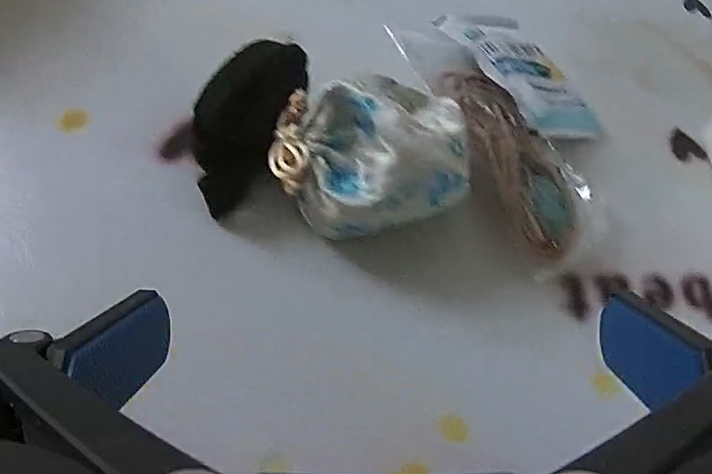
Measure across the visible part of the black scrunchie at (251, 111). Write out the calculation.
Actual size ≈ 7.5 cm
Edges: (199, 176), (299, 44)
Size in the image = √((299 - 199)² + (176 - 44)²) = 166 px
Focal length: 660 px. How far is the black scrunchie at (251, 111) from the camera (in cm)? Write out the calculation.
Depth = focal length · actual size / size in the image = 660 · 7.5 / 166 = 29.8 cm
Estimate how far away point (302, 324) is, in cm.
25.9
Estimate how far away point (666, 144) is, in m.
0.372
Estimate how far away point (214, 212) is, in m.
0.277
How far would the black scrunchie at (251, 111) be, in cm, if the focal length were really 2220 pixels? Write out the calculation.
Depth = focal length · actual size / size in the image = 2220 · 7.5 / 166 = 100.3 cm
